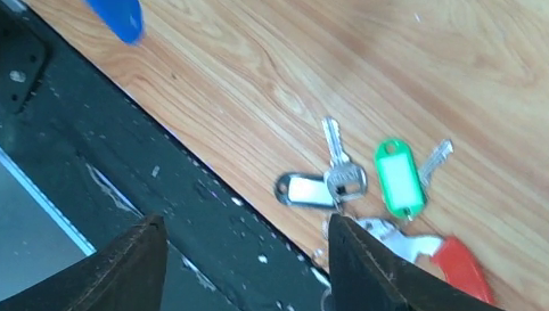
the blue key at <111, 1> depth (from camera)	18 cm
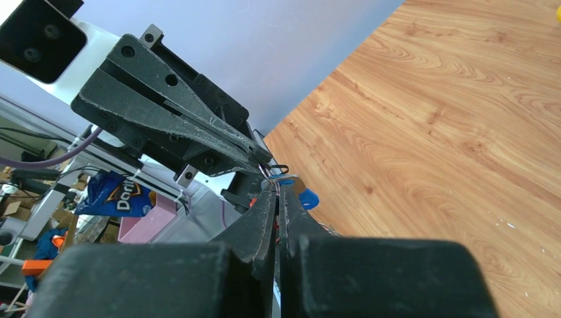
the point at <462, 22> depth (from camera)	56 cm
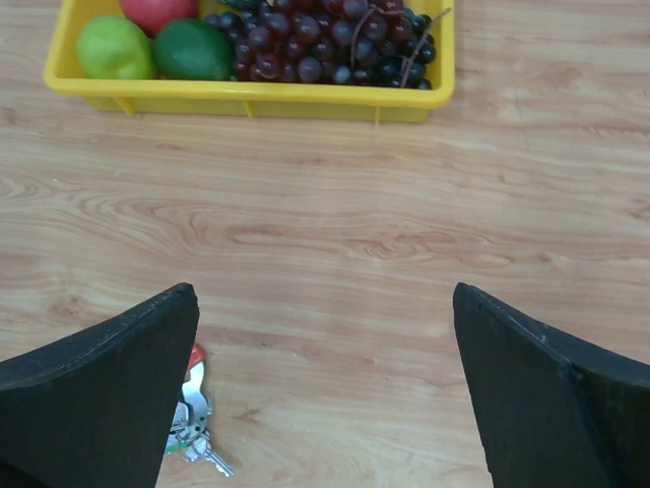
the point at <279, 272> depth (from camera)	40 cm
